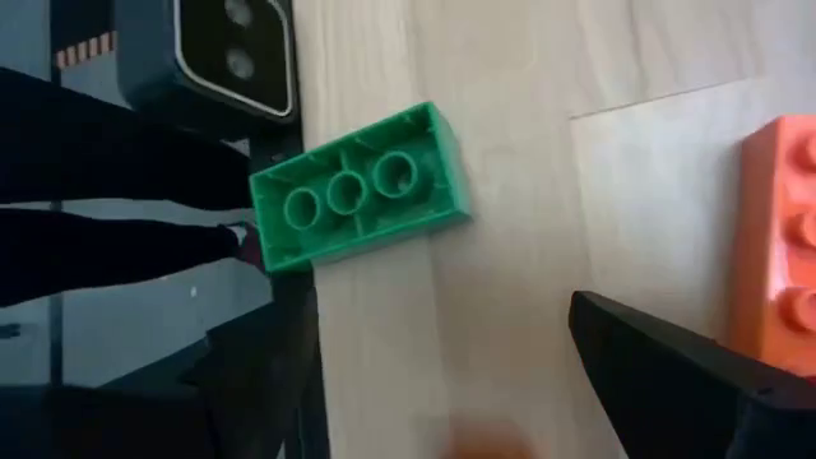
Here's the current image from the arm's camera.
Q: Tallying items from right to left across the image, does the green block at column 372, row 190 get tallied before the orange block at column 772, row 307?
A: no
Q: If the green block at column 372, row 190 tows the orange block at column 772, row 307 behind it, which way is the pair heading in the image, left or right?
A: left
